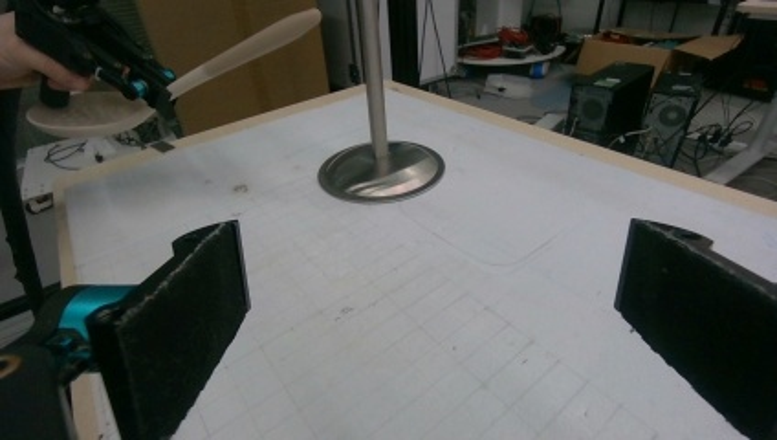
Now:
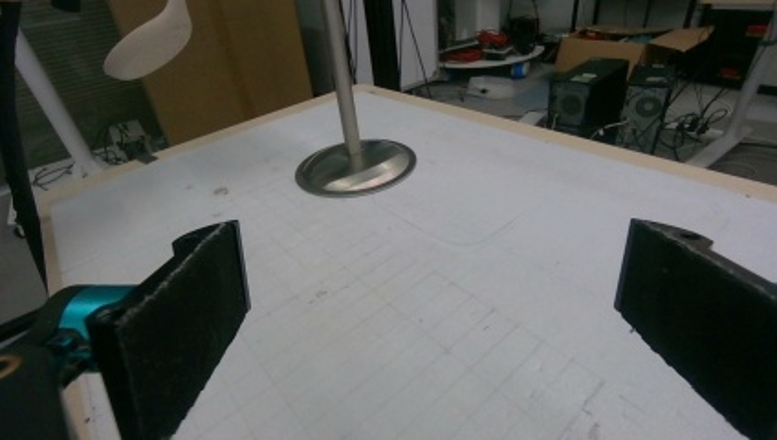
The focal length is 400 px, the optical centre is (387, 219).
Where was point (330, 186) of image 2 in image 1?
[354, 190]
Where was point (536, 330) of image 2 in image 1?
[579, 368]
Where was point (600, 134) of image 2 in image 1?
[620, 142]
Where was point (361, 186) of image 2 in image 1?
[388, 192]
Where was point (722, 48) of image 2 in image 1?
[752, 58]
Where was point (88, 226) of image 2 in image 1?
[104, 218]
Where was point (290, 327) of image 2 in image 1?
[315, 346]
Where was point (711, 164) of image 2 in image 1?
[733, 178]
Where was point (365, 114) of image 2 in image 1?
[390, 113]
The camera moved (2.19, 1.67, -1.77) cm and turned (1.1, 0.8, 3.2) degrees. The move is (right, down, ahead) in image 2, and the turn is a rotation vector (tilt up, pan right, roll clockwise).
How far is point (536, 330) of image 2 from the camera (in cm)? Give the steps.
In image 1: (579, 368)
Lens distortion: small
Corrected for the turn = (579, 368) rotated by (-1.1, -0.8, -3.2) degrees = (582, 365)
Disparity in x = 582 − 536 = 46 px
Pixels from centre = 582 − 387 = 195 px
Depth = (focal length × move right − pixels from centre × move ahead) ÷ disparity = (400 × 2.19 − 195 × (-1.77)) ÷ 46 = (876 − (-345.15)) ÷ 46 = 1221.15 ÷ 46 = 26.5 cm
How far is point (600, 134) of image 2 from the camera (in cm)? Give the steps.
In image 1: (620, 142)
Lens distortion: small
Corrected for the turn = (620, 142) rotated by (-1.1, -0.8, -3.2) degrees = (607, 138)
Disparity in x = 607 − 600 = 7 px, too small to triangulate
Depth ≈ 162.8 cm
